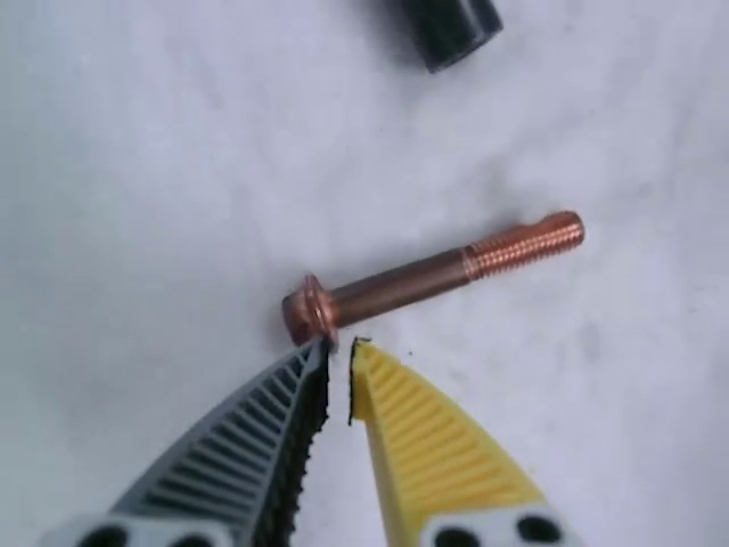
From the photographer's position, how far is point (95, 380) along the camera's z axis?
0.471 ft

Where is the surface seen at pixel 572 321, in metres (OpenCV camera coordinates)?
(0.056, 0.013, 0.141)

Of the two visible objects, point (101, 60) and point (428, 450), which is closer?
point (428, 450)

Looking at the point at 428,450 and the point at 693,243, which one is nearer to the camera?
the point at 428,450

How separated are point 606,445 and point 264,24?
146 millimetres

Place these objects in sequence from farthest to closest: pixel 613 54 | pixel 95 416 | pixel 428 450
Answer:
pixel 95 416, pixel 613 54, pixel 428 450

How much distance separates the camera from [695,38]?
125mm

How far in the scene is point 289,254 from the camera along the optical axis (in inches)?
5.39

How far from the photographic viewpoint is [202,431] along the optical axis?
95mm

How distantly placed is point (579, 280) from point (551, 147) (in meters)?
0.04

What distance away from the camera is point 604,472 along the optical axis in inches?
5.93

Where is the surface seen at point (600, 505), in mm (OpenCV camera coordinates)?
(69, 69, 153)

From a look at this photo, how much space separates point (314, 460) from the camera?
14.9 centimetres

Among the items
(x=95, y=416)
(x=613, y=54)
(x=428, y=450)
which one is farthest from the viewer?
(x=95, y=416)

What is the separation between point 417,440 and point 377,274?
0.05 m

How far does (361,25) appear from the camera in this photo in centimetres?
12.5

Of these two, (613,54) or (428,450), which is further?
(613,54)

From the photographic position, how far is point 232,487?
0.273 feet

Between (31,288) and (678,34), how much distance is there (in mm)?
177

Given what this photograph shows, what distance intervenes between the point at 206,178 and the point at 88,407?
0.07m

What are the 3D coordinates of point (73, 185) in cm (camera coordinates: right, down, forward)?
(-7.6, -2.3, 13.3)

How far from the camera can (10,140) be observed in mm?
130

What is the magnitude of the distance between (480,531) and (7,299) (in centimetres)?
13.4
